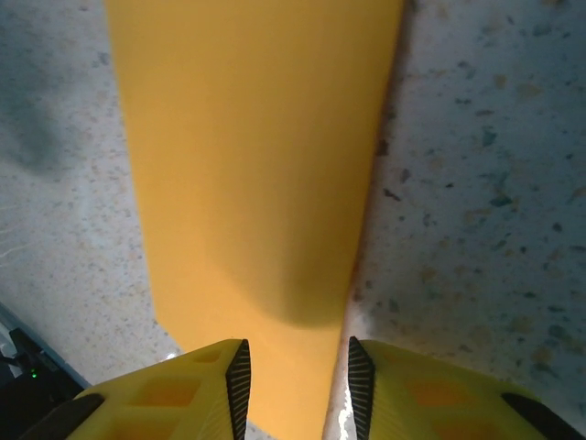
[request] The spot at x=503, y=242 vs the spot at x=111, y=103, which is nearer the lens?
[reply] The spot at x=503, y=242
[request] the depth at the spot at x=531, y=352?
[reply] ~7.2 cm
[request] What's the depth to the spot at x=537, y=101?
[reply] ~5.7 cm
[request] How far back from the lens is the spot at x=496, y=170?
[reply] ~6.4 cm
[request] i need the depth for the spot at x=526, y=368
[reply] ~7.4 cm
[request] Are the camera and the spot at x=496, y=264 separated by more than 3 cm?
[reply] Yep
